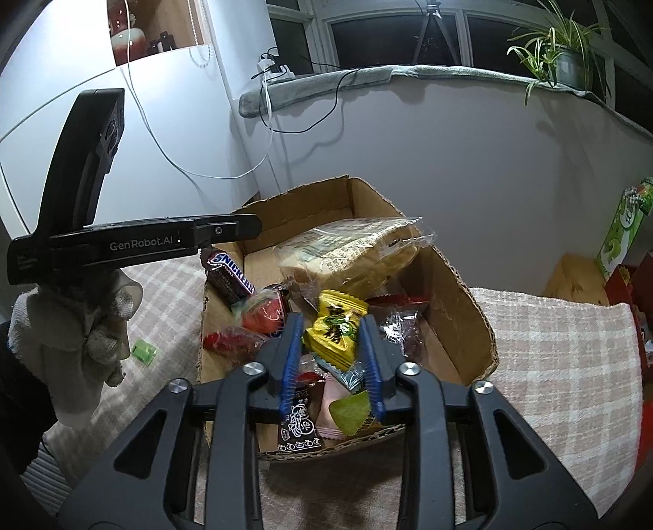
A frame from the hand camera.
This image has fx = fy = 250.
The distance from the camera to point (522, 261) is 57cm.
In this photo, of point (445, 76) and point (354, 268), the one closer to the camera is point (354, 268).
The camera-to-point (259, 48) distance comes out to 61cm.
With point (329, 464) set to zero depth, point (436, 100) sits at 29cm.
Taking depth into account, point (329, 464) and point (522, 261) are 72cm apart.
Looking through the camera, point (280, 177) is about 73cm away.
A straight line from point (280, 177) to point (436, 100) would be 49cm long.
